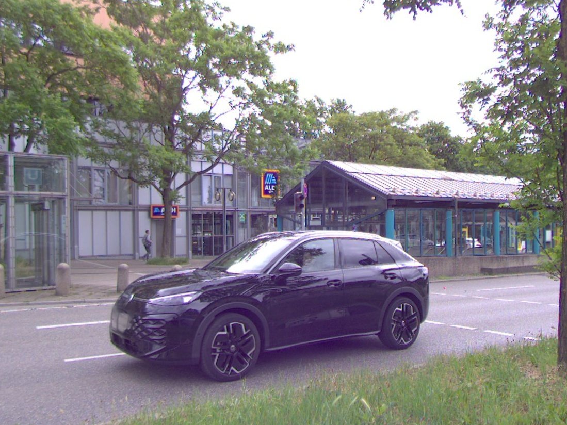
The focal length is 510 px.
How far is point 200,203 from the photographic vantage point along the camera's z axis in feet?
105

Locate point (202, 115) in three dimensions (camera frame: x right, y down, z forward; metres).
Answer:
(-3.80, -4.36, 24.04)

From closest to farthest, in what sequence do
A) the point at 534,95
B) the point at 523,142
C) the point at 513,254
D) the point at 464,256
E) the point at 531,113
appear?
the point at 534,95, the point at 531,113, the point at 523,142, the point at 464,256, the point at 513,254

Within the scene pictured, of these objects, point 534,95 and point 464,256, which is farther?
point 464,256

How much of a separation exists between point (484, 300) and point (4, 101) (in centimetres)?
1442

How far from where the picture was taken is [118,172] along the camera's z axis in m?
29.5

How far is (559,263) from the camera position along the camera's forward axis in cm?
434

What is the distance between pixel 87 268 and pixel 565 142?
59.8 ft

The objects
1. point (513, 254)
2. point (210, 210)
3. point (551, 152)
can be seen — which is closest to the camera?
point (551, 152)

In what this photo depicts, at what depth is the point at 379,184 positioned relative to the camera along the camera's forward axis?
19297mm

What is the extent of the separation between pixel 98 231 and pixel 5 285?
15883 millimetres

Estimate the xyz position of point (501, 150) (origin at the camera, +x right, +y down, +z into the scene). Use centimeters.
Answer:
(229, -63, 532)

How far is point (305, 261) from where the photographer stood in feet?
19.4

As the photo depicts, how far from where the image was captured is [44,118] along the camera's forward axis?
15.4 meters

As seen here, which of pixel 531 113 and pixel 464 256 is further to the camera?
pixel 464 256

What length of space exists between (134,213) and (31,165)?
1378 cm

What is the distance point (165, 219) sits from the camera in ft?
85.0

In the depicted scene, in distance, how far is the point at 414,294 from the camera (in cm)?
703

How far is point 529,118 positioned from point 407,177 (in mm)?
17586

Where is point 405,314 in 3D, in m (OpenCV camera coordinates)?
(1.67, 1.34, 6.90)

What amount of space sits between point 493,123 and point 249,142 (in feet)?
65.3

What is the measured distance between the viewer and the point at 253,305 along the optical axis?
5.52 m

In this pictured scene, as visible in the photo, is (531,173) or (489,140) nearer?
(489,140)
